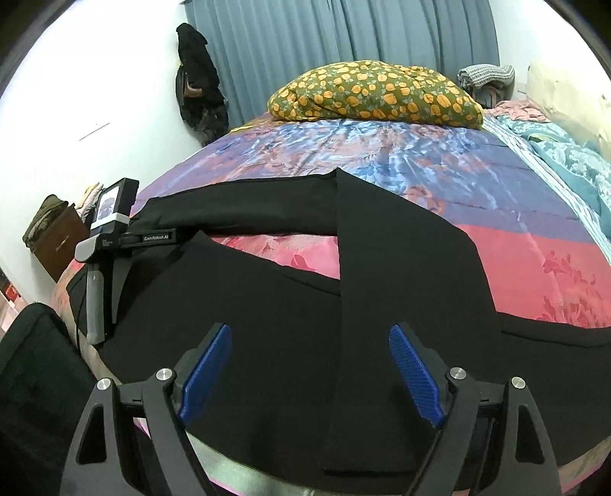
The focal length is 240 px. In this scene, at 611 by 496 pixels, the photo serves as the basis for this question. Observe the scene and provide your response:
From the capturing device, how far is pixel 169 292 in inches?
9.40

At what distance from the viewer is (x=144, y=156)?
1779mm

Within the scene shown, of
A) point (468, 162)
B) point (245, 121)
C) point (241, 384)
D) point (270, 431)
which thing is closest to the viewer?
point (270, 431)

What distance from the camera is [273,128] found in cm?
94.4

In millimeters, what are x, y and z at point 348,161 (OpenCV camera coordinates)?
(89, -231, 495)

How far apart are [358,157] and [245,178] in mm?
271

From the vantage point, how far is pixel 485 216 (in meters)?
0.290

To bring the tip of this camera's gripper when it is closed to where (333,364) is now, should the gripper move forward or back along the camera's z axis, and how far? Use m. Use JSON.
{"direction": "forward", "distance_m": 0.033}

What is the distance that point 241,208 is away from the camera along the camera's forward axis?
1.141 ft

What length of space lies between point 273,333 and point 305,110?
1.034 metres

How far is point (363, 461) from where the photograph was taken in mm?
102

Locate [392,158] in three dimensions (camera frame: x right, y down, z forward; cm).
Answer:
(19.6, -24.7, 49.3)

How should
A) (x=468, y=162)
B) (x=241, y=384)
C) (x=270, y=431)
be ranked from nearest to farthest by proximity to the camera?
(x=270, y=431), (x=241, y=384), (x=468, y=162)

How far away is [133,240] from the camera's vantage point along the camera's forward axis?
0.248m

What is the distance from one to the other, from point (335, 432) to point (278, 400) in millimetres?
47

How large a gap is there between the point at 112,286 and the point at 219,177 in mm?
424

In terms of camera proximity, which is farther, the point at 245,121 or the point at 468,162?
the point at 245,121

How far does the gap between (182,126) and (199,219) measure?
2.615 metres

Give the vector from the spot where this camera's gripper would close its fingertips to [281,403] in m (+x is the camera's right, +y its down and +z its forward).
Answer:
(-0.021, 0.062, 0.016)

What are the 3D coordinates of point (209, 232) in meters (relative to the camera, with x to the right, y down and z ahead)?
(-0.154, -0.049, 0.343)

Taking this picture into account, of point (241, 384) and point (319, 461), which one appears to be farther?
point (241, 384)

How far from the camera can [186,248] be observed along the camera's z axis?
29.5cm

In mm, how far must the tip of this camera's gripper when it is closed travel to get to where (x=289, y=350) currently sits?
59

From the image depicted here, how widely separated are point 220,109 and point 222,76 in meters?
0.487

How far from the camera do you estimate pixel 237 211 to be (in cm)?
34.0

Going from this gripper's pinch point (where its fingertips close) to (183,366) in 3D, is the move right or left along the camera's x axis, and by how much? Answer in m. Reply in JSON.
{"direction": "left", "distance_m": 0.050}
